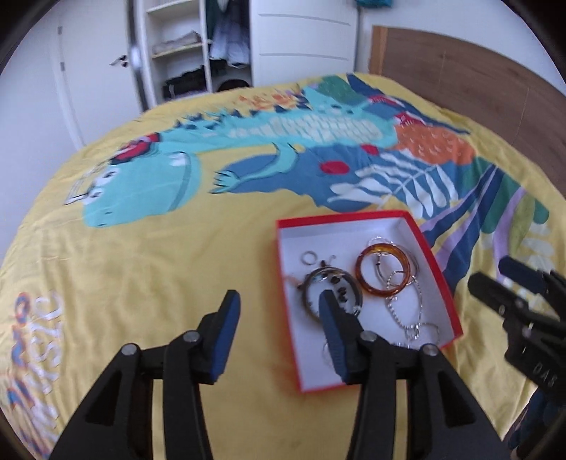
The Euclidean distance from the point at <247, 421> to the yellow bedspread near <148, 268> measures 23.8 cm.
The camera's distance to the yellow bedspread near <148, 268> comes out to 27.1 cm.
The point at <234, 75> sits 142.2 cm from the camera.
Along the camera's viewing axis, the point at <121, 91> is 109.9 cm out.
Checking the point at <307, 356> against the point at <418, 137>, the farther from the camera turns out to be the point at <418, 137>.
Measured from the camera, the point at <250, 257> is 28.5 cm away.
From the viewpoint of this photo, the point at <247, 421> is 15.9 cm away.
